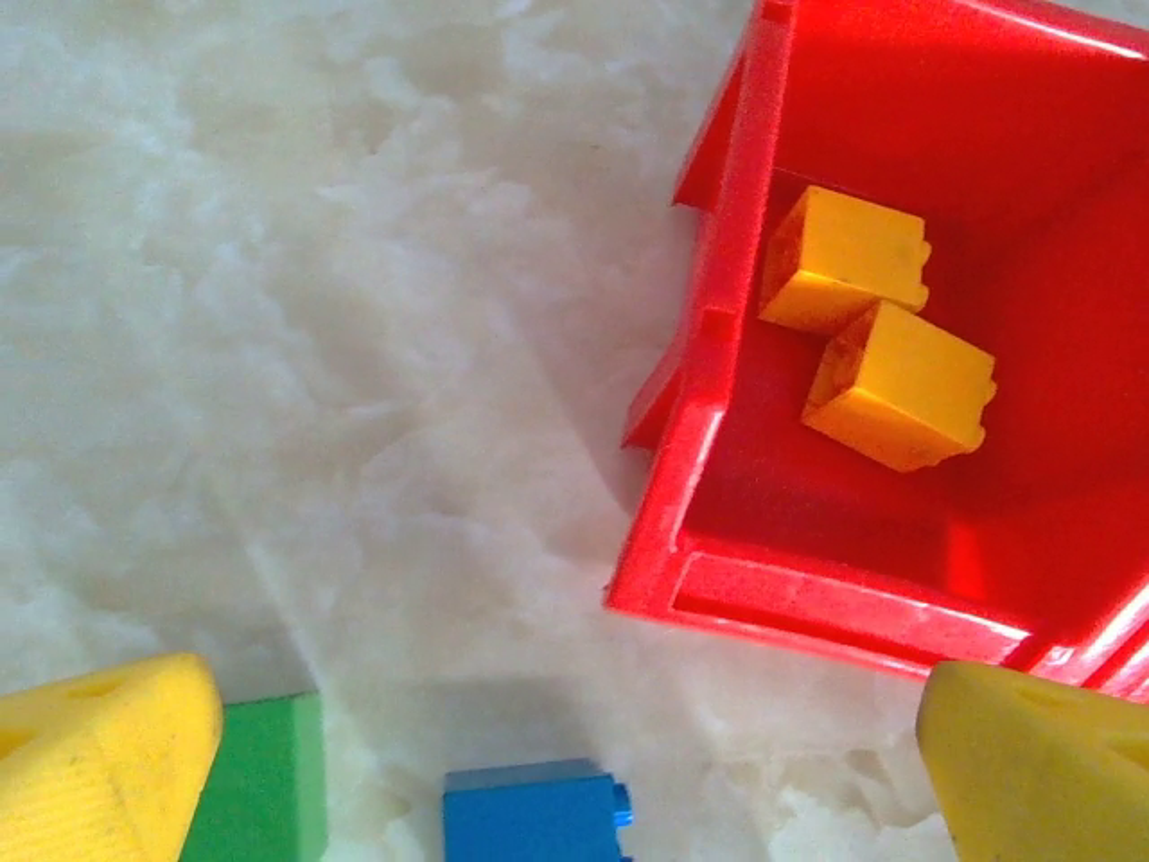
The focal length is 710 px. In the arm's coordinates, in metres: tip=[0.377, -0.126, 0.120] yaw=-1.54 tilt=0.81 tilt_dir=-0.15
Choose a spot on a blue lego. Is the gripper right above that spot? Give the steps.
Blue lego: at (564, 809)
Where the gripper would land: (498, 688)
Error right in the picture ≈ 0.013 m
Error up in the picture ≈ -0.025 m
Picture right, in the arm's axes = (cos(yaw), sin(yaw)) = (cos(-1.54), sin(-1.54)) = (0.031, -1.000)
Picture up, in the arm's axes = (-sin(yaw), cos(yaw)) = (1.000, 0.031)
Move = error right × picture right + error up × picture up = 0.013 × (0.031, -1.000) + (-0.025) × (1.000, 0.031) = (-0.025, -0.014) m
New position = tip + move = (0.377, -0.126) + (-0.025, -0.014) = (0.352, -0.140) m
Length of the move = √((-0.025)² + (-0.014)²) = 0.029 m
Lined up (within 0.02 m)? 0.029 ≥ 0.02, so no
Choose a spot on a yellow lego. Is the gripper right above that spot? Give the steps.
Yellow lego: at (844, 252)
Where the gripper would land: (498, 688)
Error right in the picture ≈ 0.095 m
Error up in the picture ≈ 0.122 m
Picture right, in the arm's axes = (cos(yaw), sin(yaw)) = (cos(-1.54), sin(-1.54)) = (0.031, -1.000)
Picture up, in the arm's axes = (-sin(yaw), cos(yaw)) = (1.000, 0.031)
Move = error right × picture right + error up × picture up = 0.095 × (0.031, -1.000) + 0.122 × (1.000, 0.031) = (0.125, -0.091) m
New position = tip + move = (0.377, -0.126) + (0.125, -0.091) = (0.502, -0.217) m
Length of the move = √(0.125² + (-0.091)²) = 0.155 m
Lined up (within 0.02 m)? 0.155 ≥ 0.02, so no
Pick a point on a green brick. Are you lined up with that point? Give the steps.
Green brick: at (261, 809)
Where the gripper would land: (498, 688)
Error right in the picture ≈ -0.053 m
Error up in the picture ≈ -0.025 m
Picture right, in the arm's axes = (cos(yaw), sin(yaw)) = (cos(-1.54), sin(-1.54)) = (0.031, -1.000)
Picture up, in the arm's axes = (-sin(yaw), cos(yaw)) = (1.000, 0.031)
Move = error right × picture right + error up × picture up = -0.053 × (0.031, -1.000) + (-0.025) × (1.000, 0.031) = (-0.027, 0.052) m
New position = tip + move = (0.377, -0.126) + (-0.027, 0.052) = (0.350, -0.074) m
Length of the move = √((-0.027)² + 0.052²) = 0.059 m
Lined up (within 0.02 m)? 0.059 ≥ 0.02, so no
